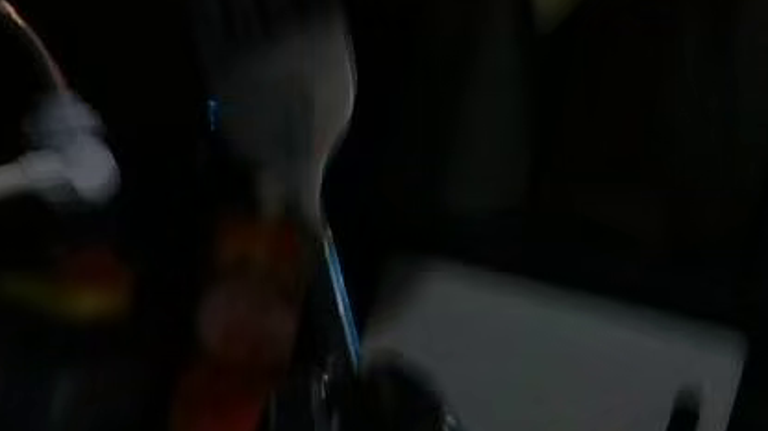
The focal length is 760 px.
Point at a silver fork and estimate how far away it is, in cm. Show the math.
Pixel: (274, 43)
Opposite edges: (211, 92), (352, 63)
Span in the image = sqrt((352 - 211)^2 + (92 - 63)^2) = 144 px
Actual span: about 2.3 cm
Depth = focal length * actual span / span in the image = 760 * 2.3 / 144 = 12.1 cm
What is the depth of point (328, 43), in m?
0.122
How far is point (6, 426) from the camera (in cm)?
57.0
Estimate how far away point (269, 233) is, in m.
0.633
